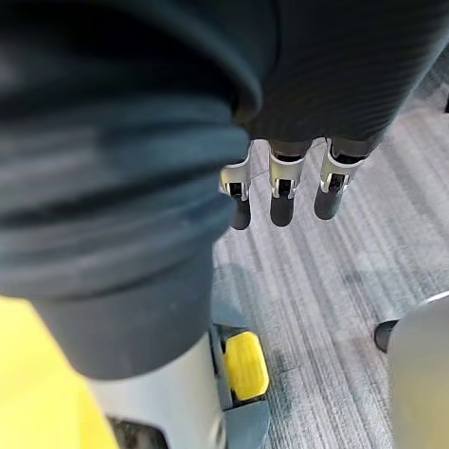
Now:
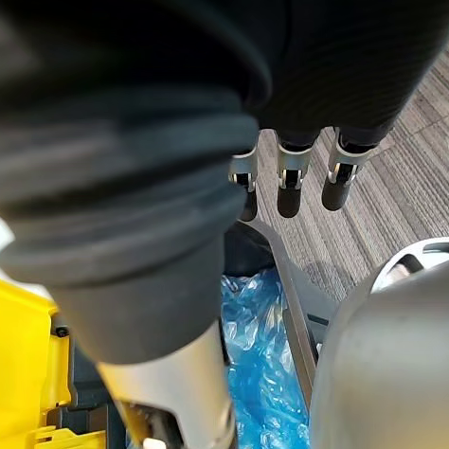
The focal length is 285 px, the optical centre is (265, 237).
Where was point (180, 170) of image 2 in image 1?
on the gripper
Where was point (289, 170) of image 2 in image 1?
on the gripper
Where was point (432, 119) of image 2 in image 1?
hidden
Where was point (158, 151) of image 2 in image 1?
on the gripper
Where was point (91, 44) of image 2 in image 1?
on the gripper
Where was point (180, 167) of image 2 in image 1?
on the gripper
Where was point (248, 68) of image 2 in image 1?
on the gripper
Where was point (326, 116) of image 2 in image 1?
on the gripper
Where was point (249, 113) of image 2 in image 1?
on the gripper
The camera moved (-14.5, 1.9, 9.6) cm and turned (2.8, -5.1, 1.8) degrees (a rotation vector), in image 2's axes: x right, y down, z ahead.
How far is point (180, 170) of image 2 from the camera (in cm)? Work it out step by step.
Match in image 1: it moves with the camera, so can't triangulate
Estimated depth ≈ 4.9 cm
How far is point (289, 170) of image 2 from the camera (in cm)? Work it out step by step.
Match in image 1: it moves with the camera, so can't triangulate
Estimated depth ≈ 15.0 cm
